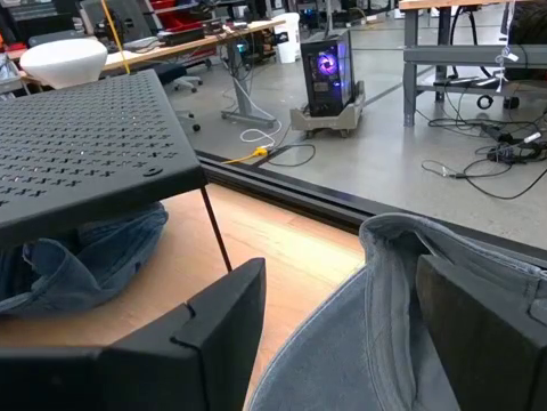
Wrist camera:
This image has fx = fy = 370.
What depth would a depth sensor at the camera report for the spot at <335, 77>?
[A] 11.4 feet
[B] 7.9 feet
[C] 5.5 feet
[D] 16.4 feet
=> [B]
What depth would a depth sensor at the camera report for the spot at <524, 177>?
[A] 25.9 feet
[B] 6.0 feet
[C] 12.5 feet
[D] 53.7 feet
=> [B]
What depth would a depth sensor at the camera report for the spot at <194, 131>?
[A] 5.0 feet
[B] 10.5 feet
[C] 2.4 feet
=> [B]
What depth would a depth sensor at the camera report for the spot at <326, 57>?
[A] 7.7 feet
[B] 13.1 feet
=> [A]
What depth would a depth sensor at the camera report for the spot at <454, 364>?
[A] 0.4 feet
[B] 0.2 feet
[C] 0.3 feet
=> [C]
What depth would a depth sensor at the camera report for the spot at <301, 163>?
[A] 7.8 feet
[B] 15.9 feet
=> [A]
